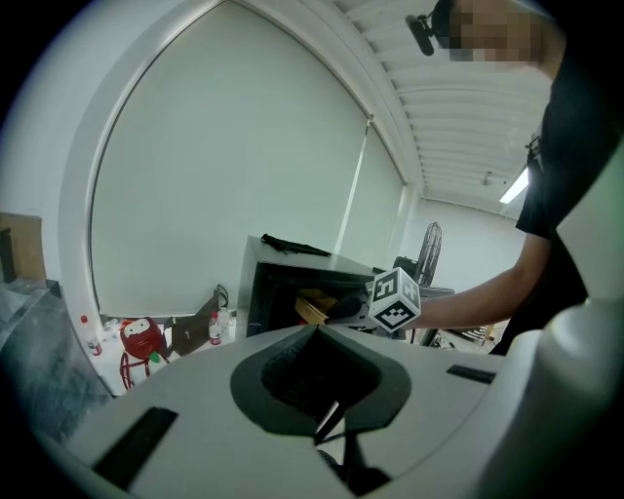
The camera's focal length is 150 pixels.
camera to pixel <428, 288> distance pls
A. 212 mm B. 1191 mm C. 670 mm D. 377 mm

D

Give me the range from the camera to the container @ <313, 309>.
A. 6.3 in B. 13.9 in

B

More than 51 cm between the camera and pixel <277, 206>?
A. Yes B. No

A

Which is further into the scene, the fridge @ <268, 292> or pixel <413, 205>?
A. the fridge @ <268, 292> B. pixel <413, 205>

B

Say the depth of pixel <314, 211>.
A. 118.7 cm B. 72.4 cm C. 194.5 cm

A

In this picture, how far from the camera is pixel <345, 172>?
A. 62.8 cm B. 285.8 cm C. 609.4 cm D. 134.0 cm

D

